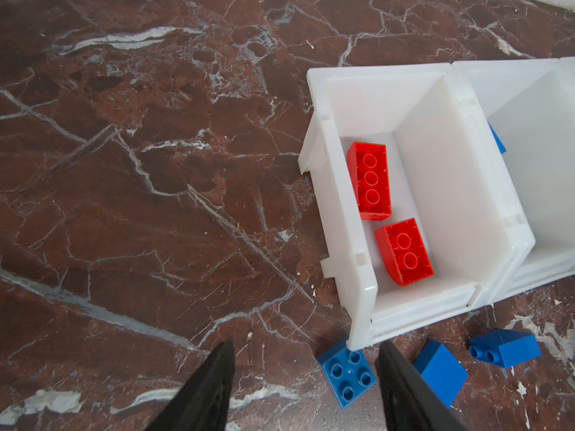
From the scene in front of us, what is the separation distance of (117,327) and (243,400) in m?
0.103

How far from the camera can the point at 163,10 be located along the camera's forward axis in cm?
26.2

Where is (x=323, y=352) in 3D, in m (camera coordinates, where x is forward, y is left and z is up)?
(0.199, -0.029, -0.101)

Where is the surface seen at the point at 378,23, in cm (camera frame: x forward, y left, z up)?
(29.9, -11.2, 22.1)

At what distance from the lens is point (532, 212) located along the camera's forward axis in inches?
9.57

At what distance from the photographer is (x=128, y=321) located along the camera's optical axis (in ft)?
0.634

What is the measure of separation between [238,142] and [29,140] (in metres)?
0.161

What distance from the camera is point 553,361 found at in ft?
0.738

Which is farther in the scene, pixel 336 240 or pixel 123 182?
pixel 123 182

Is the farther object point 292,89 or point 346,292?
point 292,89

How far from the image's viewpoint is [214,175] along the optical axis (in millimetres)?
227

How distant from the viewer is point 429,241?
233 millimetres

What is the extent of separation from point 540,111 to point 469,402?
0.260 meters

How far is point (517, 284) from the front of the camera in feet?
0.642

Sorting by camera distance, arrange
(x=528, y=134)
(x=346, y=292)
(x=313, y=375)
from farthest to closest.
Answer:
(x=528, y=134) → (x=313, y=375) → (x=346, y=292)

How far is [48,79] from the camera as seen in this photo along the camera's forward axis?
23.0 centimetres

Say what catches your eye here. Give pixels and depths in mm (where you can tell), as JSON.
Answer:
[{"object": "white bins", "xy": [336, 222]}, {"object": "blue lego", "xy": [348, 371], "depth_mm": 183}]

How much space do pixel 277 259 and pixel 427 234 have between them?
146 mm
